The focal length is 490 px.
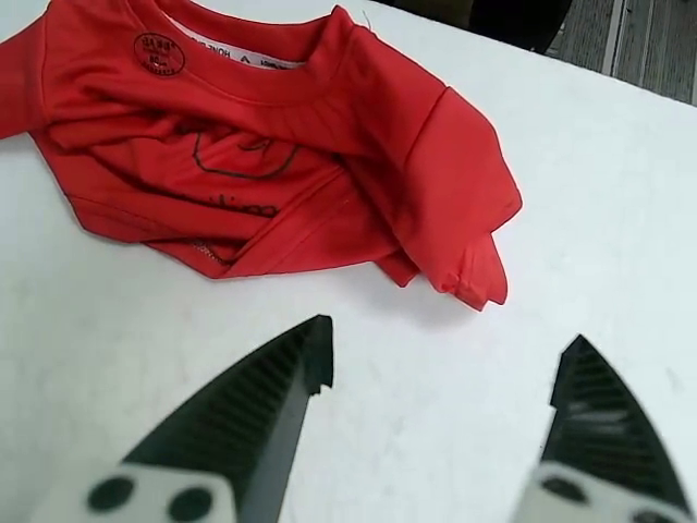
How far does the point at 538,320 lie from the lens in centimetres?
28.0

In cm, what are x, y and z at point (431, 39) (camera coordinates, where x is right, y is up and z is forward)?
(4.7, 14.8, 32.9)

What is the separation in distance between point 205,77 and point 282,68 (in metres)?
0.043

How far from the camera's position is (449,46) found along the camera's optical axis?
1.077 feet

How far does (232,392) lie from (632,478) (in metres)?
0.074

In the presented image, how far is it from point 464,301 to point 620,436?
167mm

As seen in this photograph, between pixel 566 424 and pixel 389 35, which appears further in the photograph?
pixel 389 35

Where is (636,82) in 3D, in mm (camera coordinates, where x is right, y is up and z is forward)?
(623, 406, 1114)

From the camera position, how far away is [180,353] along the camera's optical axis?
259 mm

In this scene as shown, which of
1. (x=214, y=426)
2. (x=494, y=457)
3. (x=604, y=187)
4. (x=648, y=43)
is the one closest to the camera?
(x=214, y=426)

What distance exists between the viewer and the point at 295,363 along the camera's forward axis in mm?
111

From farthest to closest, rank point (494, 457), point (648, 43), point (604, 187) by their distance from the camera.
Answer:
point (648, 43), point (604, 187), point (494, 457)

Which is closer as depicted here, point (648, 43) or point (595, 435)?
point (595, 435)

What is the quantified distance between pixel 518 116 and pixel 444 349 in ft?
0.522

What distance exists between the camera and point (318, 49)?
0.240m

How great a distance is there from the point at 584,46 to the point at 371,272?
3.657 ft

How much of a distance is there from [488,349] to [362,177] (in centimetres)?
11.8

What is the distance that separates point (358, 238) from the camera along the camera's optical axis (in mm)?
271

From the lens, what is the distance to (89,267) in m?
0.269

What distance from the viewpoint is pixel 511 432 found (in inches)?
10.30

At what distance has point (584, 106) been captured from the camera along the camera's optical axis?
1.059 feet

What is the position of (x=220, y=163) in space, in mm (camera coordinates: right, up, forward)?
(-80, 56, 279)

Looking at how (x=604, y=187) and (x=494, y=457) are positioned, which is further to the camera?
(x=604, y=187)
